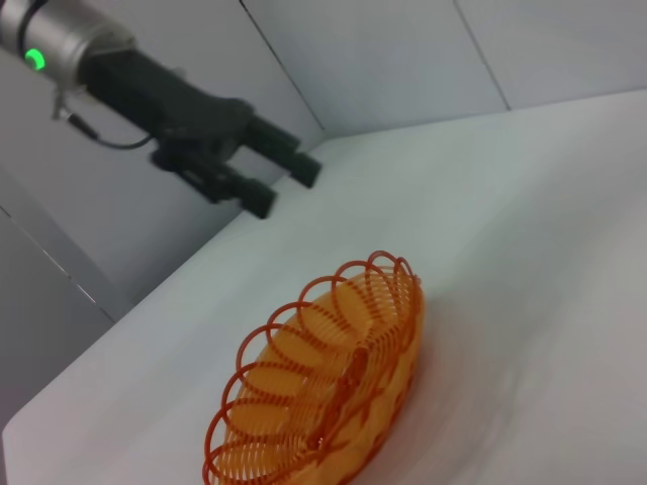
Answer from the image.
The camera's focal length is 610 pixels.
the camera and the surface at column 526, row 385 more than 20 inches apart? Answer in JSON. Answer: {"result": false}
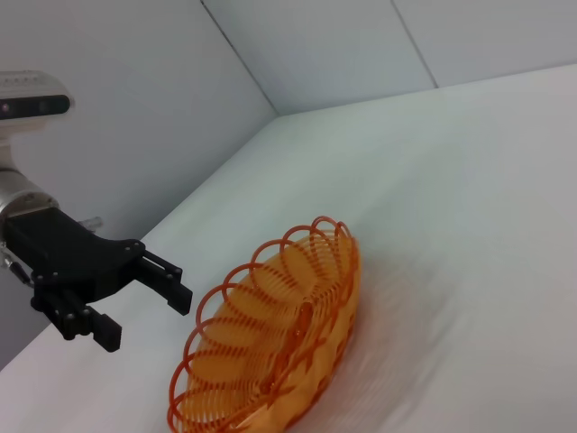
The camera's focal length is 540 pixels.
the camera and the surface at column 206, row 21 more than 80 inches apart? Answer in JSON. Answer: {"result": false}
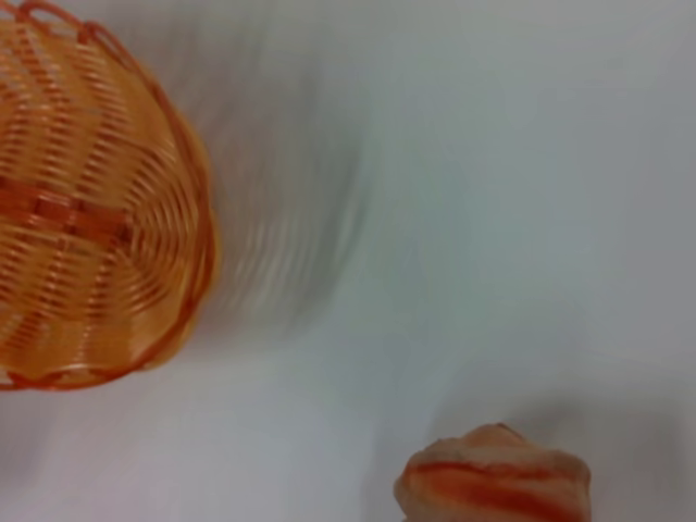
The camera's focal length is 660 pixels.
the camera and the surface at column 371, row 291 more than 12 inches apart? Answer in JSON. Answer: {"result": false}
